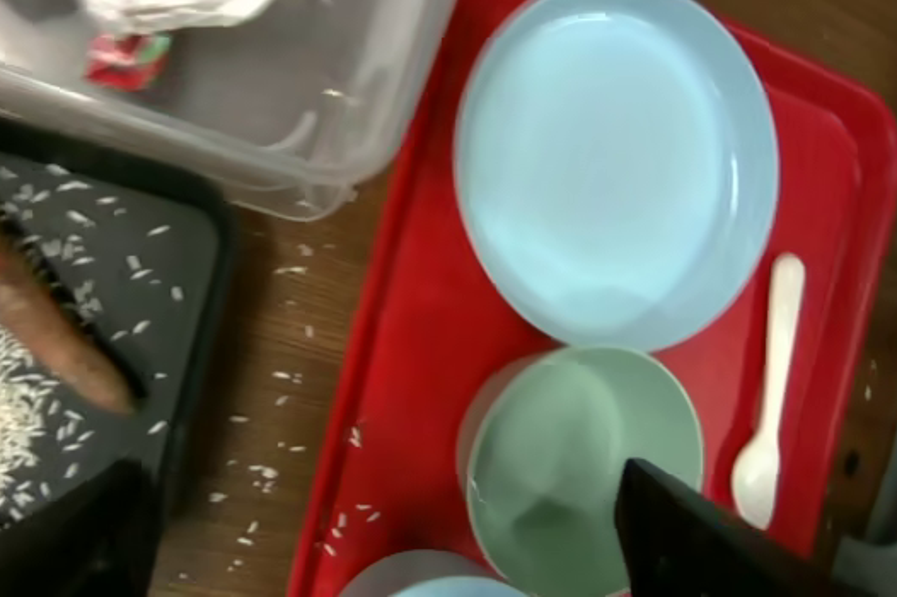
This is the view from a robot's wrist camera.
Along the gripper's axis, how far is the white spoon ahead of the jaws? No need to be exact. Don't use digits.
one hundred sixty-seven millimetres
Question for the scene: gripper goes 89 millimetres ahead in its facing direction — is the red tray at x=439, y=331 still beyond it? True or false?
true
Is the white spoon left or right of the gripper, and by how much? No need to be exact. Don't use digits.
two hundred eleven millimetres to the right
gripper to the red tray: go left or go right?
right
